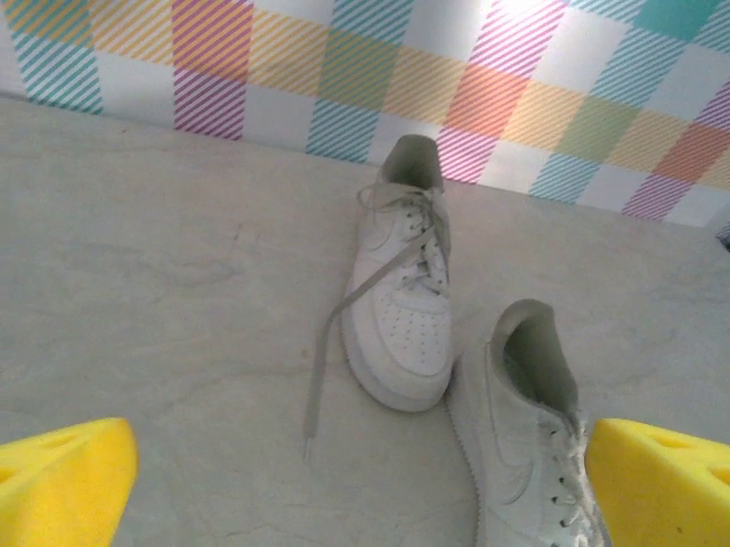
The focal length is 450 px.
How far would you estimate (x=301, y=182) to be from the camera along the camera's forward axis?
57.3 centimetres

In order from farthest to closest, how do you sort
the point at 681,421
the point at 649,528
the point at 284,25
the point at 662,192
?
the point at 662,192 > the point at 284,25 > the point at 681,421 > the point at 649,528

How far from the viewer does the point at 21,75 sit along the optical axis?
53.4cm

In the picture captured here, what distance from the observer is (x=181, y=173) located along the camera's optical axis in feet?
1.725

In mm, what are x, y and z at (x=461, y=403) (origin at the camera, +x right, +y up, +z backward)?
(87, -109, -377)

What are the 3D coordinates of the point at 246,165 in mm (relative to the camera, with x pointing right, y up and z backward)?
(-142, 139, -568)

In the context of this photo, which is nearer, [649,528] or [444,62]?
[649,528]

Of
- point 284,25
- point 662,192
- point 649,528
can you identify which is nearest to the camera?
point 649,528

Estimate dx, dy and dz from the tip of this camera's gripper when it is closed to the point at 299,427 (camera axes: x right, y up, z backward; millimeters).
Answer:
(-47, -86, -261)

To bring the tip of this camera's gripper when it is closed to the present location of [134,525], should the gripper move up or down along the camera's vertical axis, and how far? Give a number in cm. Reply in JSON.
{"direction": "down", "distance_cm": 12.5}

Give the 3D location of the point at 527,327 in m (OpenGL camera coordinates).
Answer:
(0.138, -0.043, -0.364)

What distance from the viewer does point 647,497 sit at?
0.248 ft

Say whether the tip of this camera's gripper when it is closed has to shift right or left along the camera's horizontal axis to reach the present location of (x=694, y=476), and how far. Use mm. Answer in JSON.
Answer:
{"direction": "right", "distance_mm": 50}

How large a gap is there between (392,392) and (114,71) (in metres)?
0.501

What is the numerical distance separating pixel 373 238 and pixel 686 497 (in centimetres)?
38.2

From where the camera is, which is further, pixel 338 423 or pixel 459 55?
pixel 459 55

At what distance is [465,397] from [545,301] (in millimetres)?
227

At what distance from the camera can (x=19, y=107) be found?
0.533 m

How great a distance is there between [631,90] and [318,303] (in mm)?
509

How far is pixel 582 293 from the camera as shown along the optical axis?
1.858 feet

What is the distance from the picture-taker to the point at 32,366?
332mm

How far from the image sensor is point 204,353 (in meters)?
0.376

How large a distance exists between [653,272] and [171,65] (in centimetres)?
70.6

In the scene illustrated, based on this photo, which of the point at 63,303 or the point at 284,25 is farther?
the point at 284,25

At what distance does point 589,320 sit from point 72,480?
56.2 cm

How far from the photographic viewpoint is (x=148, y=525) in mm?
284

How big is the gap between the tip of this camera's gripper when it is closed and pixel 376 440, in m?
0.288
